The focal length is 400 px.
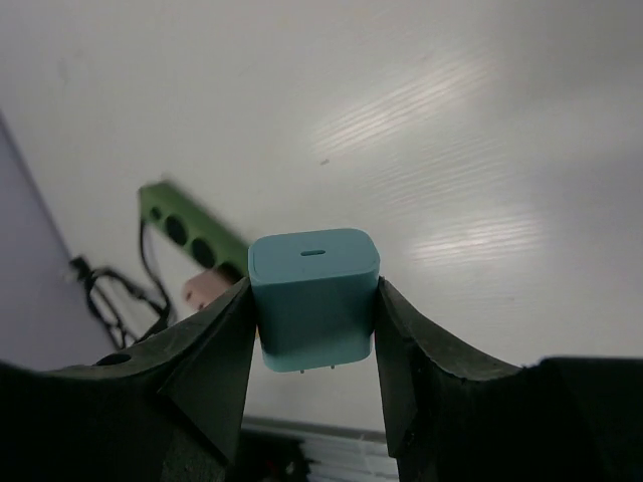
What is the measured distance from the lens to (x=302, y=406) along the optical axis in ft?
1.567

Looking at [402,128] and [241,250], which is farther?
[241,250]

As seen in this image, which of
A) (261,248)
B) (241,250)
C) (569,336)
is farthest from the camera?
(241,250)

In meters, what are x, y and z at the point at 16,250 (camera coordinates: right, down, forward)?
(-0.518, 0.019, 0.645)

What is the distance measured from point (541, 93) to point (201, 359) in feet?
0.817

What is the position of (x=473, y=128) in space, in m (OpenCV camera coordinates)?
(0.098, -0.075, 0.266)

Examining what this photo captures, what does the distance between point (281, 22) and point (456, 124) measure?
6.50 inches

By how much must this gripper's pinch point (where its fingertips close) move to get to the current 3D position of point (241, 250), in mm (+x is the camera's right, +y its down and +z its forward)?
(-88, -6, 273)

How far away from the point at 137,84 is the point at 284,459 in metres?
0.500

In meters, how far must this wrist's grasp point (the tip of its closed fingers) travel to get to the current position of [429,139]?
0.181

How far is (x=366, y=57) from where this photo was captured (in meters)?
0.289

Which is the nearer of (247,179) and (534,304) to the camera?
(534,304)

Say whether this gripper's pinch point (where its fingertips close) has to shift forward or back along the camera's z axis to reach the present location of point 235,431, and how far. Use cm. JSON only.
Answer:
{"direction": "back", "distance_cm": 3.9}

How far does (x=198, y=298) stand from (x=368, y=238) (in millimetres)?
286

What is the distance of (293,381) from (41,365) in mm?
488

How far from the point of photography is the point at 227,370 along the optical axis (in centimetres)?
10.2

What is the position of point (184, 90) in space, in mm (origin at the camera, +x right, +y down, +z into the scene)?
(-149, -152, 402)

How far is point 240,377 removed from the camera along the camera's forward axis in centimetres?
11.6

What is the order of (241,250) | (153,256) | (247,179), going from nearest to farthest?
(247,179)
(241,250)
(153,256)

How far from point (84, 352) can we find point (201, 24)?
0.605 metres

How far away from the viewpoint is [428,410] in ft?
0.206

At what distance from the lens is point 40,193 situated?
0.677 m

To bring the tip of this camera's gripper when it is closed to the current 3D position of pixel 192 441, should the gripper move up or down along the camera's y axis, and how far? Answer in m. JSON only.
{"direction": "down", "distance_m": 0.022}

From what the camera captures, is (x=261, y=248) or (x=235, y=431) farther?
(x=261, y=248)

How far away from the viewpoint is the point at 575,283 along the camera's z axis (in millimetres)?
265

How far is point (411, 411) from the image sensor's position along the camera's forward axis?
0.243 ft

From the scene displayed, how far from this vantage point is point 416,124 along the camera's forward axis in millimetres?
286
